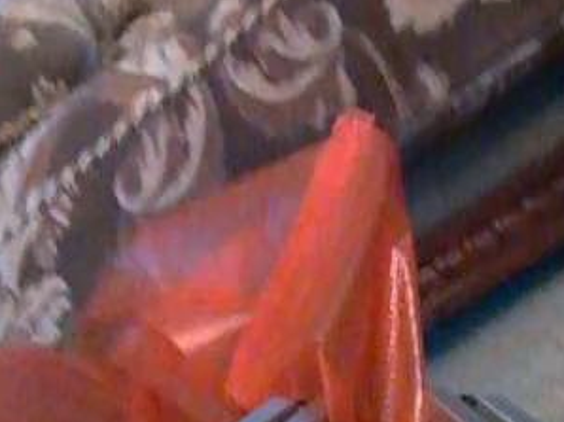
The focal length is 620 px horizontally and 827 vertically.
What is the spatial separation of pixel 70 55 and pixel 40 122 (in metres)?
0.192

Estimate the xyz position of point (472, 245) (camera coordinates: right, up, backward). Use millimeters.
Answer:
(237, -32, -748)

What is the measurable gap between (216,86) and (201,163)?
0.065m

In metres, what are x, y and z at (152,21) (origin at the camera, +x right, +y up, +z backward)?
(-0.279, 0.309, -1.351)

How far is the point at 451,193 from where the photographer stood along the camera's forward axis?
2.458 ft

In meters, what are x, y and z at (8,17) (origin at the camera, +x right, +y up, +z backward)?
(-0.398, 0.212, -0.924)

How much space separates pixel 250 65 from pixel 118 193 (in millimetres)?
182

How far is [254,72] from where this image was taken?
0.653 m

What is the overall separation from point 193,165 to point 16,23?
41.2cm

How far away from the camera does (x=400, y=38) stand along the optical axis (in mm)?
622

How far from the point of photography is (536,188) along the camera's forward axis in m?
0.733

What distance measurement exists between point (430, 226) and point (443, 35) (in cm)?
21.1

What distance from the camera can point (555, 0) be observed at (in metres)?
0.593

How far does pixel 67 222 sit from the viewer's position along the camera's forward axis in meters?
0.703

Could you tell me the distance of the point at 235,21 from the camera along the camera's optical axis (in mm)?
658

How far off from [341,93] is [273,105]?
73mm

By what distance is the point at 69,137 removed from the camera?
71.6cm

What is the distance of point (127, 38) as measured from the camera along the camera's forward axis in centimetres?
130.6
